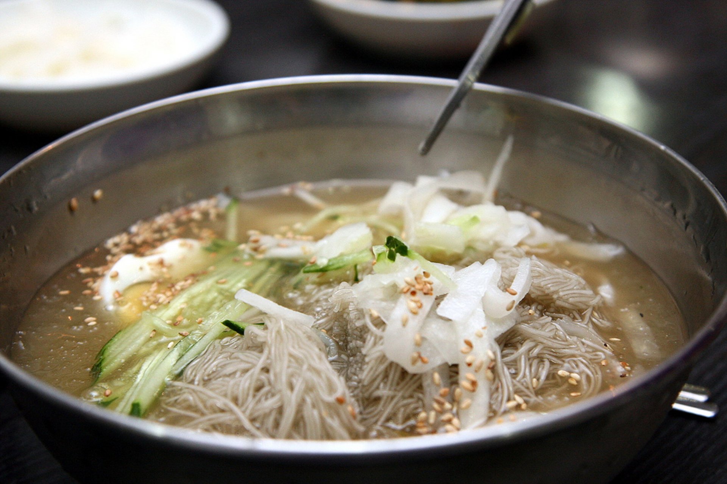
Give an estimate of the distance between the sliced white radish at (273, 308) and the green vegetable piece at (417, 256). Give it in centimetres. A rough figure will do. Somewhere around 4 cm.
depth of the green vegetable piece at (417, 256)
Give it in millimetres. The green vegetable piece at (417, 256) sits about 249 mm away.
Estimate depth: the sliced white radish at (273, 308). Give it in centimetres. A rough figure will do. Looks like 25 cm.
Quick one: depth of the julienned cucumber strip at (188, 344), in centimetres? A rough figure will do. 26 cm, roughly.
